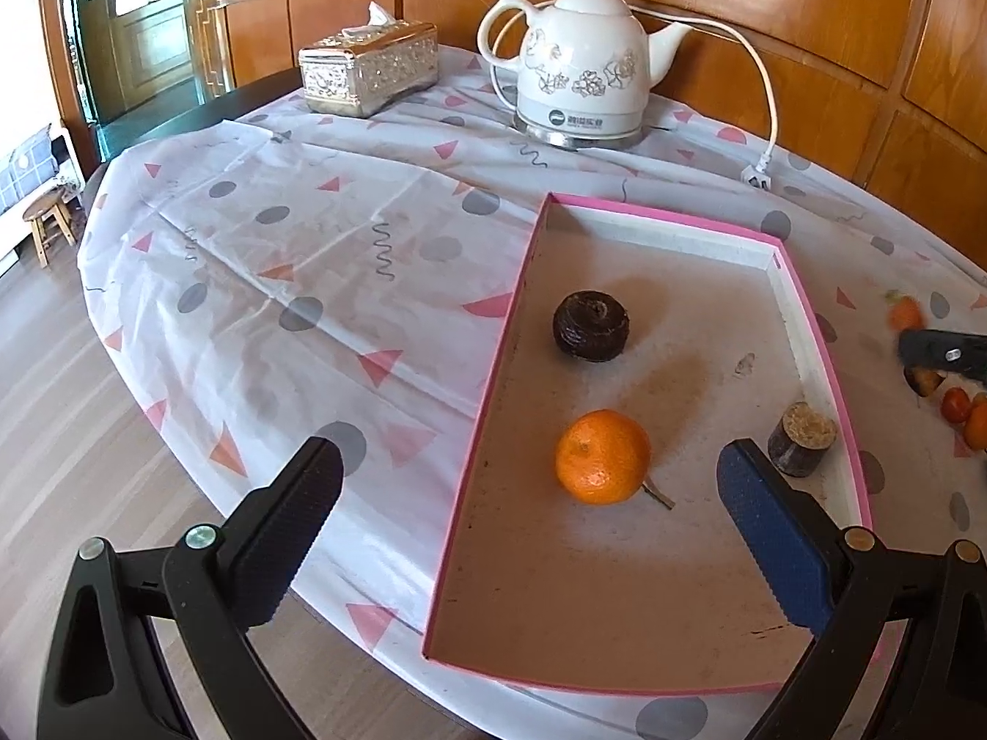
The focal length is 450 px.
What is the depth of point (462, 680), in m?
0.142
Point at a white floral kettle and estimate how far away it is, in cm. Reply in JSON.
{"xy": [587, 66], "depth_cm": 40.2}
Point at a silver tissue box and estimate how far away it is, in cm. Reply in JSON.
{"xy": [355, 70], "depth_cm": 46.2}
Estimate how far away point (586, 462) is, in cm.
17.2
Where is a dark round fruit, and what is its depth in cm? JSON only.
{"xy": [591, 324], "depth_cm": 23.9}
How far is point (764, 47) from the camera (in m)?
0.427
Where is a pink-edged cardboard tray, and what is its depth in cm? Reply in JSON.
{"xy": [636, 596], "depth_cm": 15.7}
